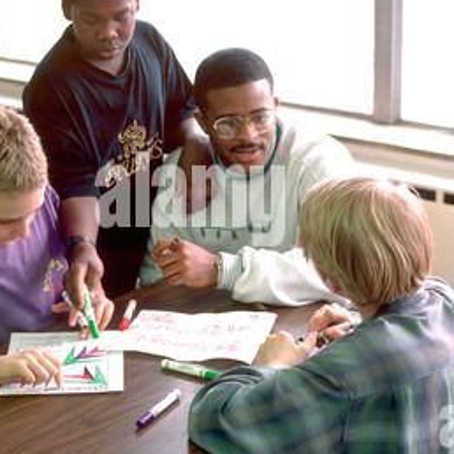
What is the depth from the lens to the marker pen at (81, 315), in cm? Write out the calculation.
Edges: (62, 289), (86, 327)
True size across the view ≈ 9.0 cm
Size in pixels = √((86 − 62)² + (327 − 289)²) = 45 px
Focal length ≈ 1010 px
Distance from the camera = focal length × true size ÷ size in pixels = 1010 × 9.0 ÷ 45 = 202.0 cm
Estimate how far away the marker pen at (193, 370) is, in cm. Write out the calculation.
Edges: (161, 362), (216, 376)
True size across the view ≈ 10.4 cm
Size in pixels = √((216 − 161)² + (376 − 362)²) = 57 px
Distance from the camera = focal length × true size ÷ size in pixels = 1010 × 10.4 ÷ 57 = 184.3 cm
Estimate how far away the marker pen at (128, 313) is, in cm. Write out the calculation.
Edges: (134, 299), (122, 331)
True size across the view ≈ 7.0 cm
Size in pixels = √((134 − 122)² + (331 − 299)²) = 34 px
Distance from the camera = focal length × true size ÷ size in pixels = 1010 × 7.0 ÷ 34 = 207.9 cm
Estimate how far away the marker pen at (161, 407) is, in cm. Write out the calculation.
Edges: (136, 428), (180, 391)
True size across the view ≈ 9.7 cm
Size in pixels = √((180 − 136)² + (428 − 391)²) = 57 px
Distance from the camera = focal length × true size ÷ size in pixels = 1010 × 9.7 ÷ 57 = 171.9 cm
